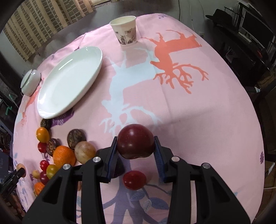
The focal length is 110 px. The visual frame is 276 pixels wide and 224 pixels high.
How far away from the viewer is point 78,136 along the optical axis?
16.9cm

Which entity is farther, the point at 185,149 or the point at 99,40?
the point at 99,40

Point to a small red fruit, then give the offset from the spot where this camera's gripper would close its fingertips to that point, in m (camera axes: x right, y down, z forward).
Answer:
(134, 180), offset (-0.004, 0.053, -0.009)

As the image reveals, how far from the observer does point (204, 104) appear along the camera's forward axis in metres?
0.154

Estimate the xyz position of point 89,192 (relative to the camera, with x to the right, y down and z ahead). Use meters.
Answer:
(-0.027, 0.045, 0.043)

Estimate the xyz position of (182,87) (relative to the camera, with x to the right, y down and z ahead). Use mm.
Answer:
(83, -45, 174)

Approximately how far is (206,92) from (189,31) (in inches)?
9.82

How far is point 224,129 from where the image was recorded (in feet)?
0.429

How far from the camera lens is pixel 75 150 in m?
0.146

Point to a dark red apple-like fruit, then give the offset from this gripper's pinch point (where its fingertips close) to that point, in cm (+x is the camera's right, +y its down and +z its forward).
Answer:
(135,140), offset (-0.2, -1.1, -3.5)

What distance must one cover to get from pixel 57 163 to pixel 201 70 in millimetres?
331

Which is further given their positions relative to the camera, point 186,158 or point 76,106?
point 76,106

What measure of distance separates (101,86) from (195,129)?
8.06 inches

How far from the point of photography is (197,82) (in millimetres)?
169

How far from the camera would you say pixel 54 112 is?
0.221 metres

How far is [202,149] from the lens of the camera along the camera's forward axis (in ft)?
0.433

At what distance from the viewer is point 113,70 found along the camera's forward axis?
0.781 feet

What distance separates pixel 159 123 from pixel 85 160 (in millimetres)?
131

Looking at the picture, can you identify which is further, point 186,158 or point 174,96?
point 174,96

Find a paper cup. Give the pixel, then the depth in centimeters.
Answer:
[125, 31], 21.5 centimeters
